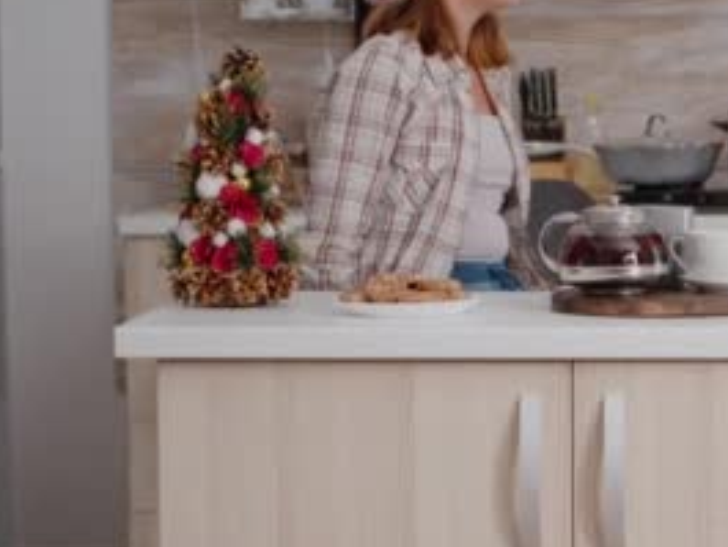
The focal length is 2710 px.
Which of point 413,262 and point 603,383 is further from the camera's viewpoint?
point 413,262

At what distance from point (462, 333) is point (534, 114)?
320 centimetres

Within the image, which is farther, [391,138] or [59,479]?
[59,479]

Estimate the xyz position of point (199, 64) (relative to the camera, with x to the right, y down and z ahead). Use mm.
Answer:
(-377, -479, 6280)

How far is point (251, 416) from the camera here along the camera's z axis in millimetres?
2928

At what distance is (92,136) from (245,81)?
10.3 feet

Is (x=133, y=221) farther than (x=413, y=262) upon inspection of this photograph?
Yes

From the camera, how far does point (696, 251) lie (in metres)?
3.09

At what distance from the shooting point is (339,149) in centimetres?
363

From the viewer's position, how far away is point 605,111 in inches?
244

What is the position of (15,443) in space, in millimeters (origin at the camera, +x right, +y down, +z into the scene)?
(-810, 397, 6388)

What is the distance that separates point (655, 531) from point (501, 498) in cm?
17

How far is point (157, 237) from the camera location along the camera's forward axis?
5701 millimetres

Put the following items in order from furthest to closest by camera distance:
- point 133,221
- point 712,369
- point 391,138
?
point 133,221 > point 391,138 > point 712,369

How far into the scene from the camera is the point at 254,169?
3178 millimetres

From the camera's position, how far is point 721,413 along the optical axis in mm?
2872

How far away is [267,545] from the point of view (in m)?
2.93

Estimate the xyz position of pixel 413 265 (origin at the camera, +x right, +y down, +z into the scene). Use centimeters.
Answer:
(7, -1, 365)

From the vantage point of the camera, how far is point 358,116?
3.64m

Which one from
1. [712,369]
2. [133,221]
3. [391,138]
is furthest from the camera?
[133,221]

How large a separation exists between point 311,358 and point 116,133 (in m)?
3.45

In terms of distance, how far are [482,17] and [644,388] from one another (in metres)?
1.10

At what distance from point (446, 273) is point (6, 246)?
2.79 meters
